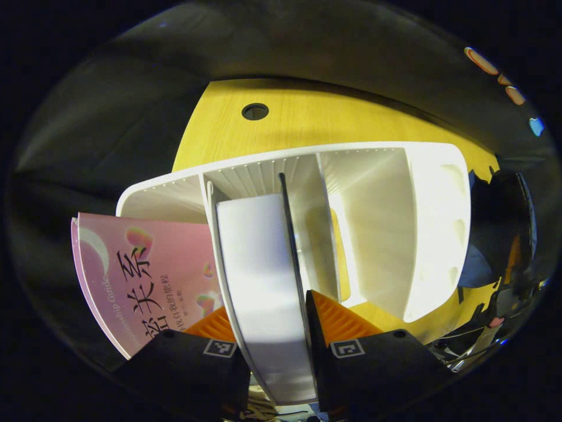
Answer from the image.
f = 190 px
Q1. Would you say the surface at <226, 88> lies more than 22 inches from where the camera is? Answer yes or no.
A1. no

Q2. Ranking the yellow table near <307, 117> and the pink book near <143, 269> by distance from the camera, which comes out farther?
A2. the yellow table

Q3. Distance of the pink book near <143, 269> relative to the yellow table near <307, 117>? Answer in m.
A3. 0.388 metres

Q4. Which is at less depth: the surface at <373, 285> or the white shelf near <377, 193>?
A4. the white shelf near <377, 193>

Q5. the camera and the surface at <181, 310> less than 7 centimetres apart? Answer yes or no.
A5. no

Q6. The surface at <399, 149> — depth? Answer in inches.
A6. 5.1 inches

